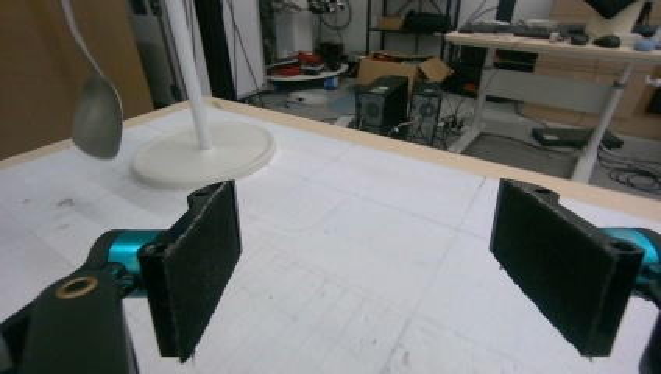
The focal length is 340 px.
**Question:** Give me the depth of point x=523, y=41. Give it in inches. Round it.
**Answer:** Roughly 53 in.

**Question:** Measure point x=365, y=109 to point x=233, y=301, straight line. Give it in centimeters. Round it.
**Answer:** It's about 163 cm.

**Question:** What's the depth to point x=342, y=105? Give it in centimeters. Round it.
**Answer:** Close to 275 cm.

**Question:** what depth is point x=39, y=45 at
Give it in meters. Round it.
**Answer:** Somewhere near 1.49 m.

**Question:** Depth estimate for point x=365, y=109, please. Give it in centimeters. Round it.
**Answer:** Estimated at 181 cm.

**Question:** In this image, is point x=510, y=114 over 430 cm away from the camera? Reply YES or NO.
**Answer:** NO

